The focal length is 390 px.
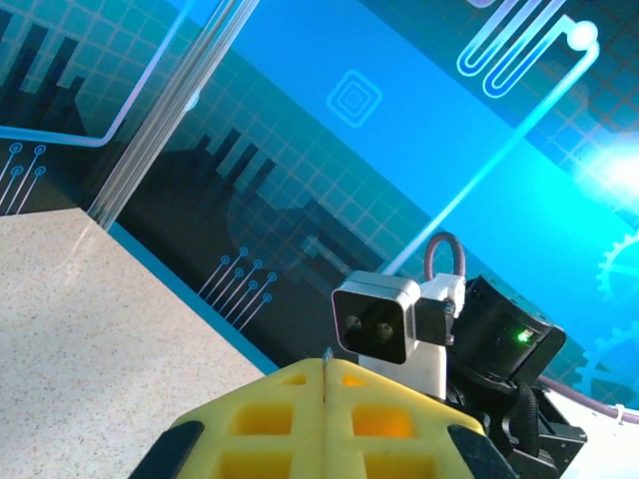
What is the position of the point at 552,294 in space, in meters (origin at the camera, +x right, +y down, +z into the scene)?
(0.392, 0.094, 0.648)

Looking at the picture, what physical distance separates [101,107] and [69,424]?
0.451m

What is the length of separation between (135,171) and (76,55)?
26.5cm

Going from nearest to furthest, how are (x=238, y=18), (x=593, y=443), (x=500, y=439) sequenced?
(x=500, y=439)
(x=593, y=443)
(x=238, y=18)

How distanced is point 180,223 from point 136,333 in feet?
0.835

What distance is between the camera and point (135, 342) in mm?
568

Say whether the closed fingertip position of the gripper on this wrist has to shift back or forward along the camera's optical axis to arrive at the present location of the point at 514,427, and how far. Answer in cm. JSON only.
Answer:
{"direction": "forward", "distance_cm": 16.8}

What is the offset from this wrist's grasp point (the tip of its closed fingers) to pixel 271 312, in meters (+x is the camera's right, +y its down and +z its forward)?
(-0.095, 0.110, 0.665)

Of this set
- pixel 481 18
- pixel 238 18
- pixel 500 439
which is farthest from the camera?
pixel 238 18

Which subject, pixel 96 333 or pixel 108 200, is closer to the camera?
pixel 96 333

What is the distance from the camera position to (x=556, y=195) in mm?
620

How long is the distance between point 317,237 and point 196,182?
257 millimetres

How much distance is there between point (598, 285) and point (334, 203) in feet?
1.503

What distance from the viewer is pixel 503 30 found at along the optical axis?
0.593 meters

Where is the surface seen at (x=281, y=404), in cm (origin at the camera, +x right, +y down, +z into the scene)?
(-0.7, 3.0, 7.1)

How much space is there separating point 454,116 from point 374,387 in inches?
25.07

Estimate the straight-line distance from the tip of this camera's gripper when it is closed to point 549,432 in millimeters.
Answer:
264

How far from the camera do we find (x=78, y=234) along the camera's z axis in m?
0.673

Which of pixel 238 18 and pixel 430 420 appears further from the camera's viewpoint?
pixel 238 18

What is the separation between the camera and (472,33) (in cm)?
60.3

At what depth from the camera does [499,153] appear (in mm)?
627

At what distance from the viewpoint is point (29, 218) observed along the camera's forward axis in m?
0.622

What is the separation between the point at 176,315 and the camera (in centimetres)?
67.4

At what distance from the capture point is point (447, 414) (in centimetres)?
6.6

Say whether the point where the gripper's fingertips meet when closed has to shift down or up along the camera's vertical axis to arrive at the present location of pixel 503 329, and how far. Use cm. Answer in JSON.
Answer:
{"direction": "down", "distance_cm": 2.3}

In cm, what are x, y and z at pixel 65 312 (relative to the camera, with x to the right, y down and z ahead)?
(-34.8, 10.1, 52.7)
